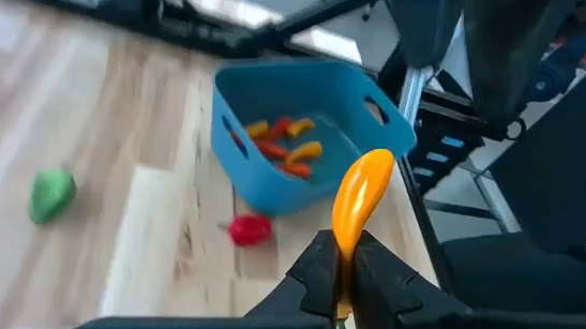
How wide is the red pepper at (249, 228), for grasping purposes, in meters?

about 0.03 meters

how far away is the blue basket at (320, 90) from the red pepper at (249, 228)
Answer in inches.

about 8 inches

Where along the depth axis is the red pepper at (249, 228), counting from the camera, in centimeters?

about 30 centimeters

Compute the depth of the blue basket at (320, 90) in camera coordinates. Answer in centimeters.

about 43 centimeters

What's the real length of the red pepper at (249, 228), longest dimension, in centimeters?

about 4 centimeters

